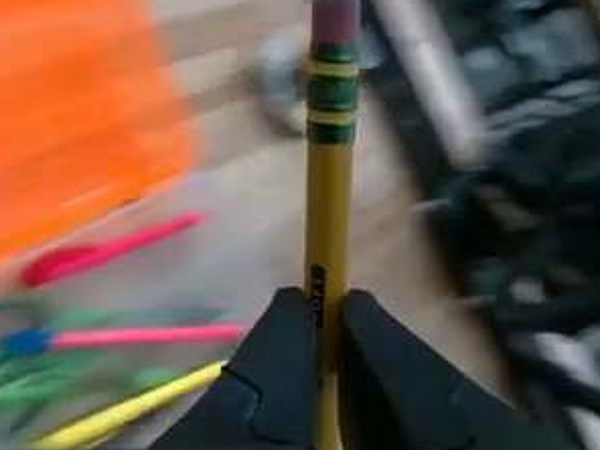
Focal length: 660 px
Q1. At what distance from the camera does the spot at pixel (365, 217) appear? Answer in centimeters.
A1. I'd say 61 cm.

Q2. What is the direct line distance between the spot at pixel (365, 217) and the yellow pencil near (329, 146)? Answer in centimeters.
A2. Just about 51 cm.

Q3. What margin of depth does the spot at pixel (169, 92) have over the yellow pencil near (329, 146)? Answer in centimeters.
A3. I'd say 34 cm.

